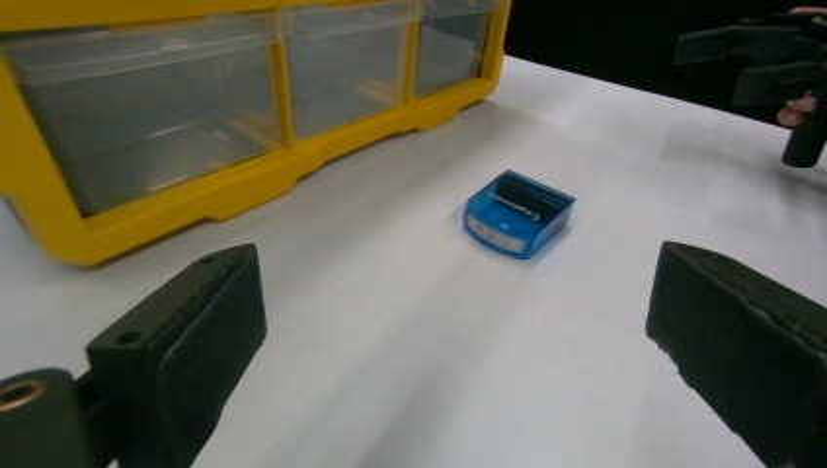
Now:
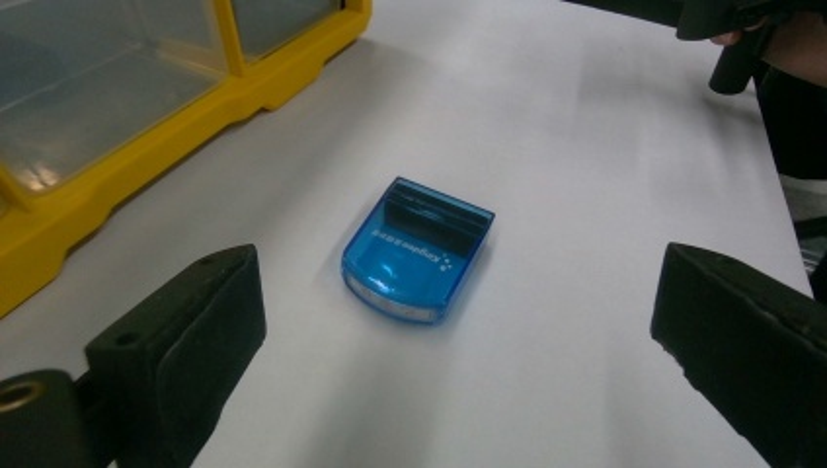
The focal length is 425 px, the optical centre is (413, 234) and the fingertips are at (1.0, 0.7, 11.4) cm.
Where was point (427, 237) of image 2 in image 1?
[526, 202]
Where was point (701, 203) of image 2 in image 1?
[757, 235]
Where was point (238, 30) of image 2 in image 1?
[414, 75]
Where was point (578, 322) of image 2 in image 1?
[632, 281]
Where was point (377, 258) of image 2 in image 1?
[489, 207]
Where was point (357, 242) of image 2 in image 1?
[478, 197]
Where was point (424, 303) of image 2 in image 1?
[518, 235]
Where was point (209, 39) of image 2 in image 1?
[393, 80]
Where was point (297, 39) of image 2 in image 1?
[445, 90]
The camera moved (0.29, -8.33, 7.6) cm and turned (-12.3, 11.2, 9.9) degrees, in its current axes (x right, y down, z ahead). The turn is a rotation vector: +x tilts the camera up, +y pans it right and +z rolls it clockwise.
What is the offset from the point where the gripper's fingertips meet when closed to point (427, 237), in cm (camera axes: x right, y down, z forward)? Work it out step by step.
Same point in image 1: (526, 202)
Lens distortion: small
Corrected for the turn = (526, 202) rotated by (12.3, -11.2, -9.9) degrees = (428, 98)
Parallax in y = 98 - 237 = -139 px
Pixels from centre = 98 - 234 = -136 px
Depth = (focal length * move down - pixels from centre * move ahead) / parallax = (425 * (-8.33) - (-136) * 7.6) / (-139) = (-3540.25 - (-1033.6)) / (-139) = -2506.65 / (-139) = 18.0 cm
Right of the camera = (x - centre x) * depth / focal length = (427 - 413) * 18.0 / 425 = 0.6 cm
Down from the camera = (y - centre y) * depth / focal length = (237 - 234) * 18.0 / 425 = 0.1 cm
From the fingertips = (right, down, depth) - fingertips = (0.6, 0.1, 18.0) - (1.0, 0.7, 11.4) = (-0.4, -0.6, 6.6) cm
Between the fingers? no
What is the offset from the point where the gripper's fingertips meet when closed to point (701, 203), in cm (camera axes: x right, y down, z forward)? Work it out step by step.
Same point in image 1: (757, 235)
Lens distortion: small
Corrected for the turn = (757, 235) rotated by (12.3, -11.2, -9.9) degrees = (634, 100)
Parallax in y = 100 - 203 = -103 px
Pixels from centre = 100 - 234 = -134 px
Depth = (focal length * move down - pixels from centre * move ahead) / parallax = (425 * (-8.33) - (-134) * 7.6) / (-103) = (-3540.25 - (-1018.4)) / (-103) = -2521.85 / (-103) = 24.5 cm
Right of the camera: about 16.8 cm
Down from the camera: about -1.8 cm
From the fingertips = (right, down, depth) - fingertips = (16.8, -1.8, 24.5) - (1.0, 0.7, 11.4) = (15.8, -2.5, 13.1) cm
Between the fingers? no
